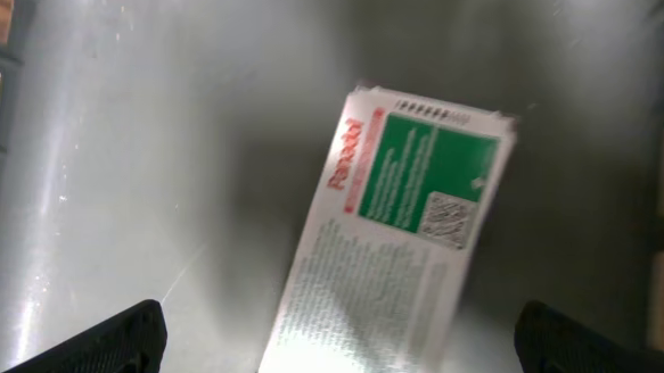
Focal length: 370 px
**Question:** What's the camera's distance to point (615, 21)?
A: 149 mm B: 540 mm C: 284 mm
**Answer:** A: 149 mm

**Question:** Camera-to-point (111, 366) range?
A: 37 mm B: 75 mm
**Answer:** B: 75 mm

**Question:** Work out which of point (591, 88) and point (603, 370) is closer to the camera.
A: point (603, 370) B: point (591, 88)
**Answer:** A: point (603, 370)

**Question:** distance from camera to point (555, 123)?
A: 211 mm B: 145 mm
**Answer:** B: 145 mm

